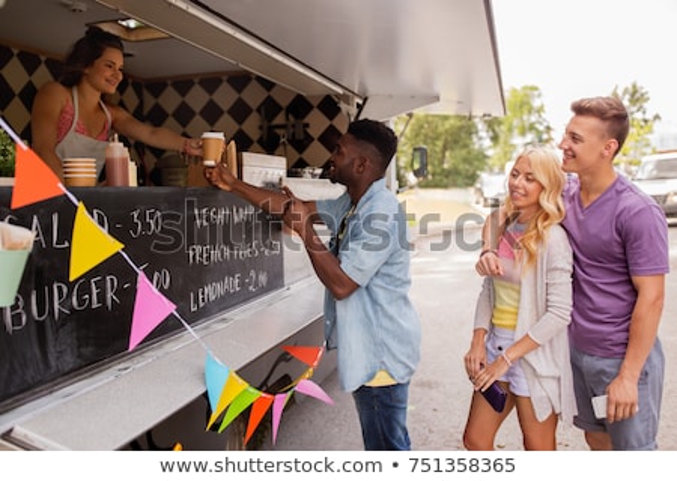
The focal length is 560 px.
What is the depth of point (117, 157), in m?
2.518
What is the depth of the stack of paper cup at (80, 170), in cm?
225.0
